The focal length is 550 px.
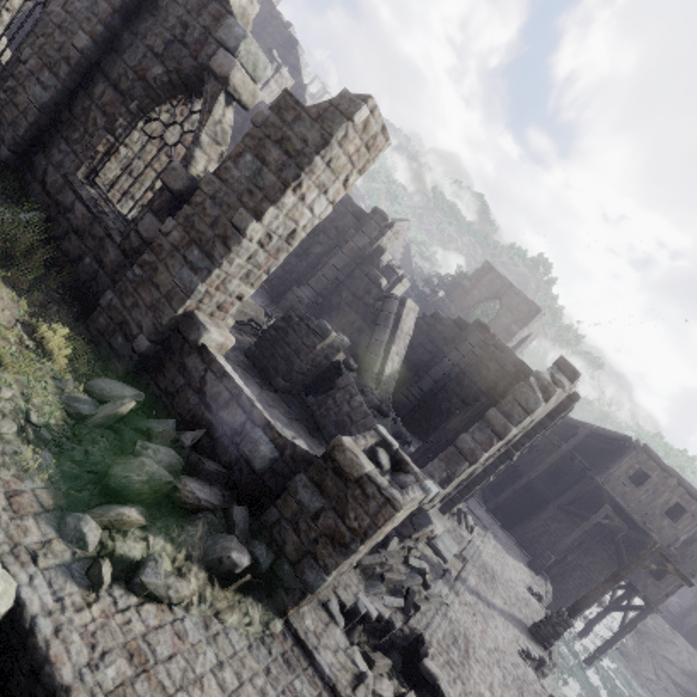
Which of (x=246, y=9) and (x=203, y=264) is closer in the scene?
(x=203, y=264)

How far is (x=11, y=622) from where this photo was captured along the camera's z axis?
4497mm

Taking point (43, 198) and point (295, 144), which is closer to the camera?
point (295, 144)

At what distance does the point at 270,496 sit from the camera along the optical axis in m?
8.03

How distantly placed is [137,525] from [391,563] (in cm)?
673

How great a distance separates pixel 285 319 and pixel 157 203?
480cm

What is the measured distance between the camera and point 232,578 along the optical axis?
6.97 meters

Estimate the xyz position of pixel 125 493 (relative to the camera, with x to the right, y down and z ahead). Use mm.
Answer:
(-2741, 1780, 6412)

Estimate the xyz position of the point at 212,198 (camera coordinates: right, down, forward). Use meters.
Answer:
(-2.24, -2.41, 8.96)

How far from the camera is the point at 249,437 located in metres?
8.23

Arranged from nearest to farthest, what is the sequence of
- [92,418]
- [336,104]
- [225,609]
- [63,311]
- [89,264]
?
[225,609] → [92,418] → [336,104] → [63,311] → [89,264]

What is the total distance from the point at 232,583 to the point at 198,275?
15.6ft

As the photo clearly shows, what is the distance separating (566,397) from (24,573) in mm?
18705

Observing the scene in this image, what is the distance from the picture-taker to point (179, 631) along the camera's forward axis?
5827 mm

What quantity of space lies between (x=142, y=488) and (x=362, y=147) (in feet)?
20.3

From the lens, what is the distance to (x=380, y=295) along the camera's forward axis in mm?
23272

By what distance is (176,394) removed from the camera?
8901 millimetres

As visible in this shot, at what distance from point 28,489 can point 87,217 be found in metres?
6.15

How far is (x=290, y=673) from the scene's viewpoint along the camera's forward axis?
265 inches

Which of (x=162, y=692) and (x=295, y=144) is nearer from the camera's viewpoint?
(x=162, y=692)

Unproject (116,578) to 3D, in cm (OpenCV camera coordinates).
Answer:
(-257, 255, 572)

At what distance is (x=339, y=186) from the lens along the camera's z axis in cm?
940

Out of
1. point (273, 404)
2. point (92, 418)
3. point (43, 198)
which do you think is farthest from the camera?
point (273, 404)
